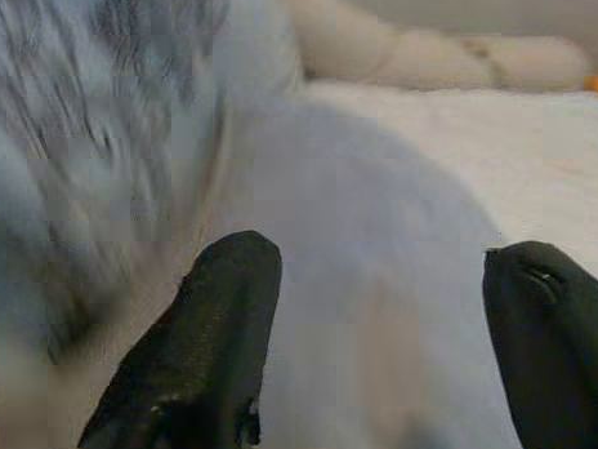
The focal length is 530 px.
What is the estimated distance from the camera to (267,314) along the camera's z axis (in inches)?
3.48

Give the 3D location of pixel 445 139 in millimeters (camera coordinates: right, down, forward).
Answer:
(242, -139, 866)

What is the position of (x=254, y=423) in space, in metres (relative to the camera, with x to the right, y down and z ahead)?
(-0.006, 0.029, 0.077)

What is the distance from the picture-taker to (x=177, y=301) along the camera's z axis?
3.14 inches

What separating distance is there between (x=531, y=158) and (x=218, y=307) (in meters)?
0.86

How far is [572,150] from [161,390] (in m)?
0.94

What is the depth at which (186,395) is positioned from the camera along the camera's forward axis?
0.06 m

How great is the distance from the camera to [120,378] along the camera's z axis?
0.217 ft

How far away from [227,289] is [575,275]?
53mm

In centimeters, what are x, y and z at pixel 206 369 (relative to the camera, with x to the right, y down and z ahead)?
(-1.1, 1.7, 6.5)

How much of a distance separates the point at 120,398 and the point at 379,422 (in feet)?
0.30

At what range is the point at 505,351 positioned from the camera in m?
0.09

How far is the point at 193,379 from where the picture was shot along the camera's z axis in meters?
0.06

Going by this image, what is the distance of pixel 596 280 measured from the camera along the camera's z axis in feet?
0.26

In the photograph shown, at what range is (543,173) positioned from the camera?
0.79 m

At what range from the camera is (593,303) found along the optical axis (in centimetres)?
7.3
